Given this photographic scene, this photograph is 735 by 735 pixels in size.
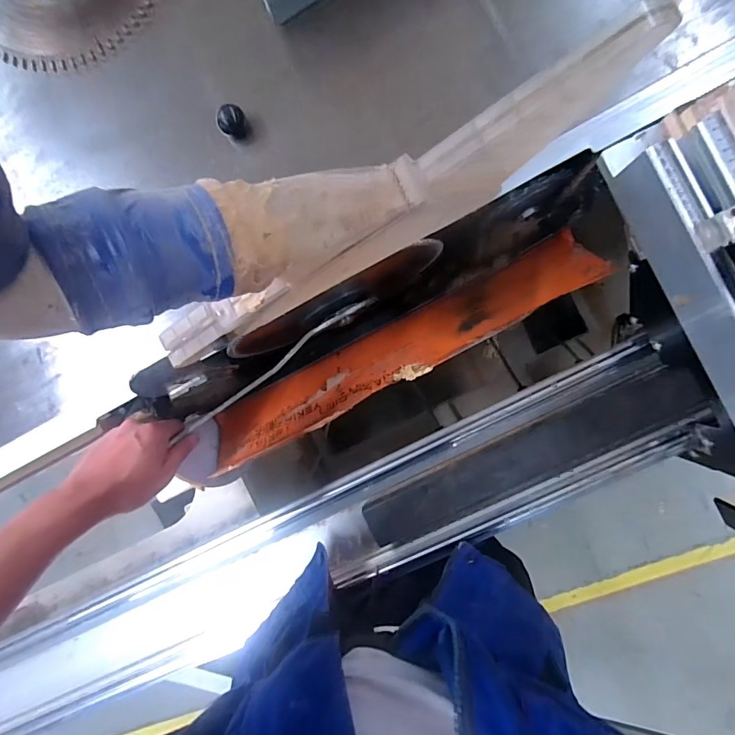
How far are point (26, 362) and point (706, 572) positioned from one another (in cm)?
153.2

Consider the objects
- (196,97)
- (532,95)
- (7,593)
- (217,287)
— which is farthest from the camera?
(196,97)

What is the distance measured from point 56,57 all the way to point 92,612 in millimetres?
734

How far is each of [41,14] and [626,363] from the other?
0.802 metres

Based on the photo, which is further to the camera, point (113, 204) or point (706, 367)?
point (706, 367)

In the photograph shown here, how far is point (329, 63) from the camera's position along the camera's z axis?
1.506 ft

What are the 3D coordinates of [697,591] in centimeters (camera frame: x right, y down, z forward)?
(88.1, 59.9, 111.8)

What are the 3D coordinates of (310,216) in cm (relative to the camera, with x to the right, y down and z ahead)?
(-3.0, -8.0, 22.1)

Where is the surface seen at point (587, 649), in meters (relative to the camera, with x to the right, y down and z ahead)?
(0.662, 0.851, 1.260)

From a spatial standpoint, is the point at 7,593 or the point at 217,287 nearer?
the point at 217,287

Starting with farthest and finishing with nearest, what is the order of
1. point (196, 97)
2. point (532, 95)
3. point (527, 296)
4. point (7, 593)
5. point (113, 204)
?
point (527, 296)
point (196, 97)
point (7, 593)
point (532, 95)
point (113, 204)

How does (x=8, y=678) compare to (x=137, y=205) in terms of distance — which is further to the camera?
(x=8, y=678)

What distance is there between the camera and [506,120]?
0.780 feet

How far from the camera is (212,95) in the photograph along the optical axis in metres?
0.456

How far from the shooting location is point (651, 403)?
0.493 metres

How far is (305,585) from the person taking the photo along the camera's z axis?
0.542 meters

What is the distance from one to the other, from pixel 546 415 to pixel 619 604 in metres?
1.070

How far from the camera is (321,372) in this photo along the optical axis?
66.5 cm

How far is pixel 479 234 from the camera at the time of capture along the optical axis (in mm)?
727

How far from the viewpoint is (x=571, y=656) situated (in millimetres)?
1280

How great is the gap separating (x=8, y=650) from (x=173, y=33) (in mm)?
899

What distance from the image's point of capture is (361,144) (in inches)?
17.37

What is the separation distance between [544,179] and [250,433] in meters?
0.513
